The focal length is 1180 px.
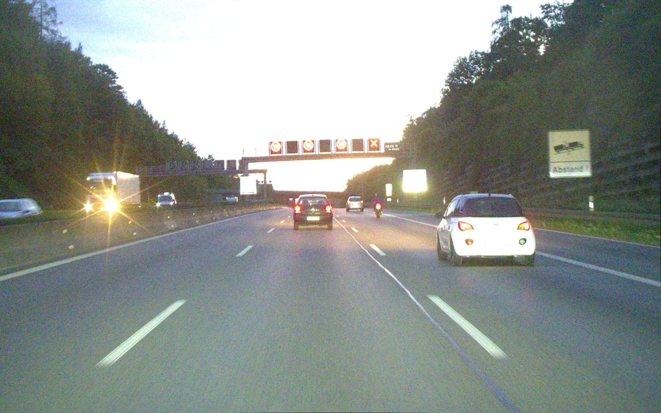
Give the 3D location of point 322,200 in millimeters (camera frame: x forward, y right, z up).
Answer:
(46493, -249, 65)

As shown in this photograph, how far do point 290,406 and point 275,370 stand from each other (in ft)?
5.50

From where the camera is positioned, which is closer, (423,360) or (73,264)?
(423,360)

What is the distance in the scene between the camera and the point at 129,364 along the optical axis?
10.3m

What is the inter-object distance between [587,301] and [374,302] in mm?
2890

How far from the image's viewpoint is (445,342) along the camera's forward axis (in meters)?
11.8

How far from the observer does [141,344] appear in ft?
38.3

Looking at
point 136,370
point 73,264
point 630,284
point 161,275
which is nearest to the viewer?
point 136,370

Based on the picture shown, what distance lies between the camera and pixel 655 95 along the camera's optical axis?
52.9 m

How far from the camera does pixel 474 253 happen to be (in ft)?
72.8

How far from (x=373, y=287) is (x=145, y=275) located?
4.96 meters

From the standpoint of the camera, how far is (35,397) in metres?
8.66

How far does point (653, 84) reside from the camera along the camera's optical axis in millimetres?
53391

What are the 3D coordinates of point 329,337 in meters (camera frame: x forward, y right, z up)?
(12.13, 0.01, -1.38)

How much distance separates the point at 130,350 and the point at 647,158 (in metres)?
44.4

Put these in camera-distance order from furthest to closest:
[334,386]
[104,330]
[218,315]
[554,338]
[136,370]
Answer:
[218,315]
[104,330]
[554,338]
[136,370]
[334,386]

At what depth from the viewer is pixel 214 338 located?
12094 millimetres

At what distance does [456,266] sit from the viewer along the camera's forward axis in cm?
2362

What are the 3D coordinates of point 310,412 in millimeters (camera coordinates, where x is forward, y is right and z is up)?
(8084, -123, -1430)

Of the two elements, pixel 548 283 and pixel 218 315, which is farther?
pixel 548 283

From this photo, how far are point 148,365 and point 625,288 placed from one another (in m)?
9.98

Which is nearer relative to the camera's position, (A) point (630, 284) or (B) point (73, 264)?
(A) point (630, 284)

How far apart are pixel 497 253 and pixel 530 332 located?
9.71 metres
